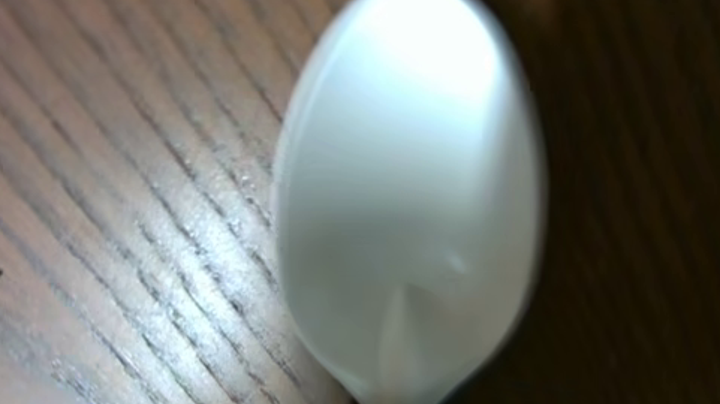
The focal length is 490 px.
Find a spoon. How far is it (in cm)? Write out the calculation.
Location: (410, 187)
Edges: (280, 264), (535, 264)
Span in pixels = 535 - 280 = 255 px
Real span: about 3.9 cm
Distance from the camera = focal length * real span / span in pixels = 490 * 3.9 / 255 = 7.5 cm
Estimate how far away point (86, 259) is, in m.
0.083
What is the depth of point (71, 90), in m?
0.073
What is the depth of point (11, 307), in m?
0.087
